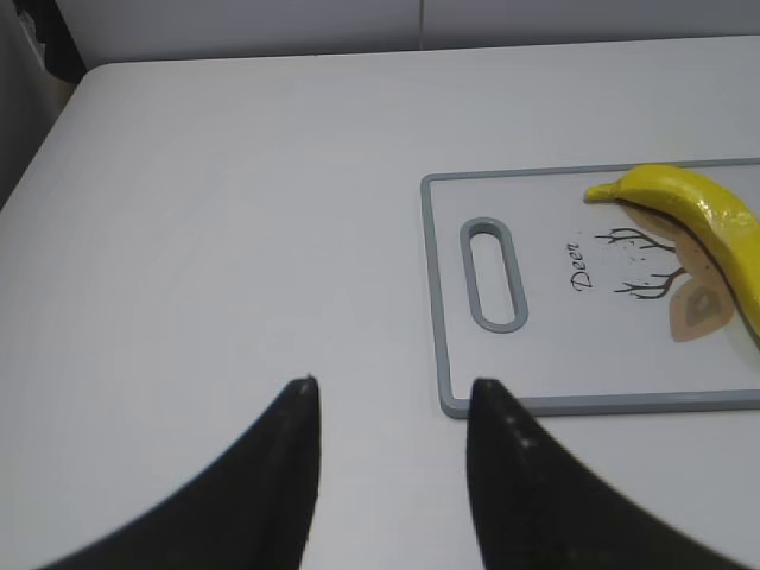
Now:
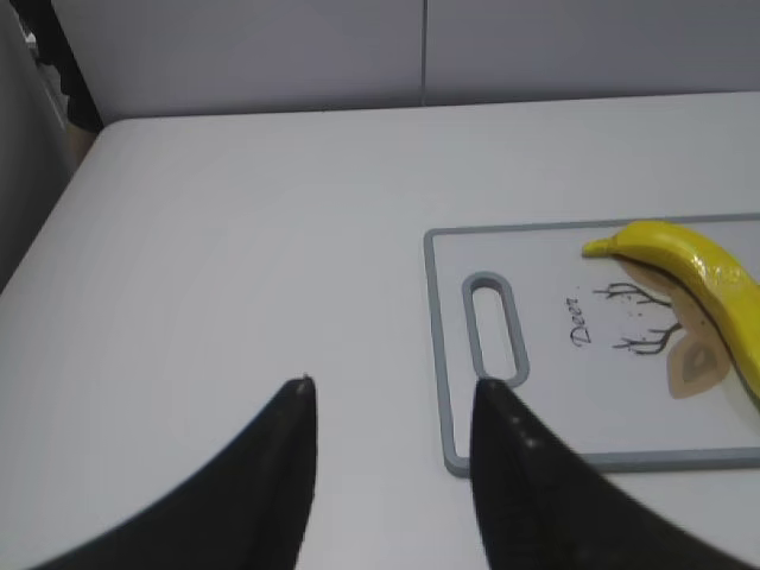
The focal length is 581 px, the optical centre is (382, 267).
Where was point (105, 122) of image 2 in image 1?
[88, 67]
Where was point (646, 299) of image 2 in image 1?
[650, 244]
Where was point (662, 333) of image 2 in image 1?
[665, 277]
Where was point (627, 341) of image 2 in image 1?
[629, 285]
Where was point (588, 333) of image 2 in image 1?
[589, 277]
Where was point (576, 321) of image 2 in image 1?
[577, 266]
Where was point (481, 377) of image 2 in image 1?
[479, 322]
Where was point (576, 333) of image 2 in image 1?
[577, 278]
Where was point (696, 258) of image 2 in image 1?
[702, 202]
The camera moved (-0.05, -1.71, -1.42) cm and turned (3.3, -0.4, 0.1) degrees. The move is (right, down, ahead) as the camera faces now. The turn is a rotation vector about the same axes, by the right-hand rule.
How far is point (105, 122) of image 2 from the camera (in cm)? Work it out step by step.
In image 1: (88, 67)
Lens distortion: small
Corrected for the turn = (88, 67) rotated by (-3.3, 0.4, -0.1) degrees = (98, 105)
Shift in y = 105 - 122 = -17 px
Pixels from centre = 105 - 267 = -162 px
Depth = (focal length × move down - pixels from centre × move ahead) / shift = (581 × (-1.71) - (-162) × (-1.42)) / (-17) = (-993.51 - 230.04) / (-17) = -1223.55 / (-17) = 72.0 cm
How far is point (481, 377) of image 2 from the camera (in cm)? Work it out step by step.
In image 1: (479, 322)
Lens distortion: small
Corrected for the turn = (479, 322) rotated by (-3.3, 0.4, -0.1) degrees = (484, 356)
Shift in y = 356 - 377 = -21 px
Pixels from centre = 356 - 267 = 89 px
Depth = (focal length × move down - pixels from centre × move ahead) / shift = (581 × (-1.71) - 89 × (-1.42)) / (-21) = (-993.51 - (-126.38)) / (-21) = -867.13 / (-21) = 41.3 cm
